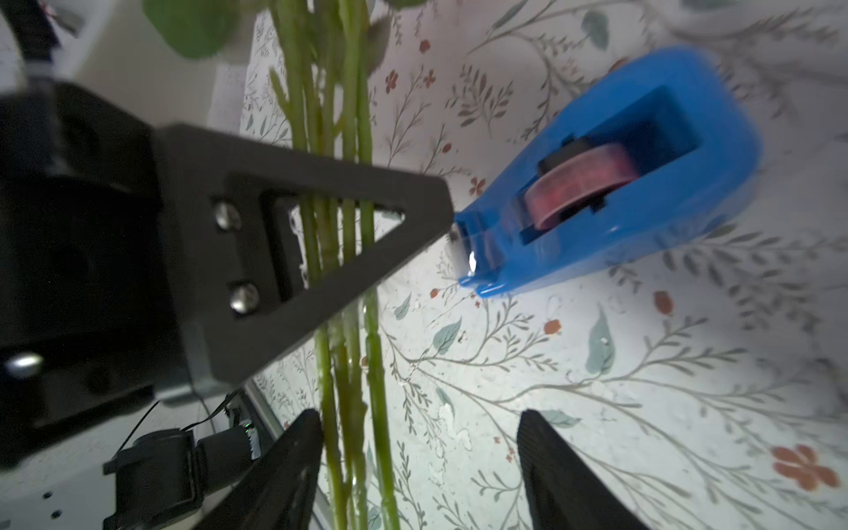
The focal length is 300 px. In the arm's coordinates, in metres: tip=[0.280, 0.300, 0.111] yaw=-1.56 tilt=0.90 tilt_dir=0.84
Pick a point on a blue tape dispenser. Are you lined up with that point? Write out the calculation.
Blue tape dispenser: pixel (634, 173)
Going straight down, the gripper lands at: (539, 370)
Offset right in the picture ≈ 0.053 m
Offset up in the picture ≈ 0.079 m
Picture right, in the arm's axes = (cos(yaw), sin(yaw)) = (cos(-1.56), sin(-1.56)) = (0.011, -1.000)
Picture up, in the arm's axes = (-sin(yaw), cos(yaw)) = (1.000, 0.011)
Move = offset right × picture right + offset up × picture up = 0.053 × (0.011, -1.000) + 0.079 × (1.000, 0.011) = (0.080, -0.052) m
Target = tip + move = (0.280, 0.300) + (0.080, -0.052) = (0.360, 0.248) m
Length of the move = √(0.080² + (-0.052)²) = 0.095 m
Lined up (within 0.02 m)? 0.095 ≥ 0.02, so no
